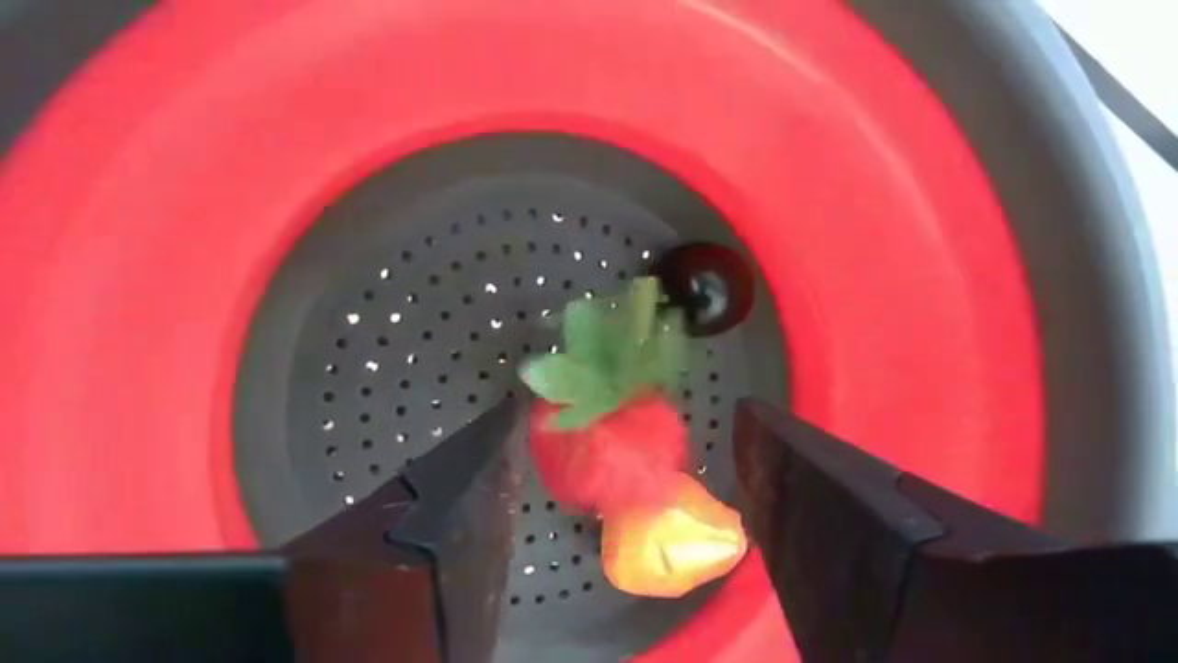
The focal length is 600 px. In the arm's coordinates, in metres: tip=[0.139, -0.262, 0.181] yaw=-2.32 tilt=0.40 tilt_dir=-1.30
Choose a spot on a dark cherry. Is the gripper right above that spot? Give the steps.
Dark cherry: pixel (709, 284)
Going straight down, the gripper lands at: (599, 403)
Gap right in the picture ≈ 0.029 m
Gap up in the picture ≈ 0.029 m
Picture right, in the arm's axes = (cos(yaw), sin(yaw)) = (cos(-2.32), sin(-2.32)) = (-0.681, -0.732)
Picture up, in the arm's axes = (-sin(yaw), cos(yaw)) = (0.732, -0.681)
Move = gap right * picture right + gap up * picture up = 0.029 * (-0.681, -0.732) + 0.029 * (0.732, -0.681) = (0.001, -0.041) m
Target = tip + move = (0.139, -0.262) + (0.001, -0.041) = (0.140, -0.303) m
Length of the move = sqrt(0.001^2 + (-0.041)^2) = 0.041 m
Lined up (within 0.02 m)? 0.041 >= 0.02, so no
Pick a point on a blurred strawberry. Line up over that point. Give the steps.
Blurred strawberry: pixel (617, 452)
Going straight down, the gripper lands at: (599, 403)
Gap right in the picture ≈ 0.004 m
Gap up in the picture ≈ -0.010 m
Picture right, in the arm's axes = (cos(yaw), sin(yaw)) = (cos(-2.32), sin(-2.32)) = (-0.681, -0.732)
Picture up, in the arm's axes = (-sin(yaw), cos(yaw)) = (0.732, -0.681)
Move = gap right * picture right + gap up * picture up = 0.004 * (-0.681, -0.732) + (-0.010) * (0.732, -0.681) = (-0.010, 0.004) m
Target = tip + move = (0.139, -0.262) + (-0.010, 0.004) = (0.129, -0.258) m
Length of the move = sqrt((-0.010)^2 + 0.004^2) = 0.011 m
Lined up before moving (within 0.02 m)? 0.011 < 0.02, so yes
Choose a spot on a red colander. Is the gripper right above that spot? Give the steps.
Red colander: pixel (278, 185)
Going straight down, the gripper lands at: (599, 403)
Gap right in the picture ≈ -0.065 m
Gap up in the picture ≈ 0.045 m
Picture right, in the arm's axes = (cos(yaw), sin(yaw)) = (cos(-2.32), sin(-2.32)) = (-0.681, -0.732)
Picture up, in the arm's axes = (-sin(yaw), cos(yaw)) = (0.732, -0.681)
Move = gap right * picture right + gap up * picture up = -0.065 * (-0.681, -0.732) + 0.045 * (0.732, -0.681) = (0.077, 0.017) m
Target = tip + move = (0.139, -0.262) + (0.077, 0.017) = (0.216, -0.245) m
Length of the move = sqrt(0.077^2 + 0.017^2) = 0.079 m
Lined up (within 0.02 m)? 0.079 >= 0.02, so no
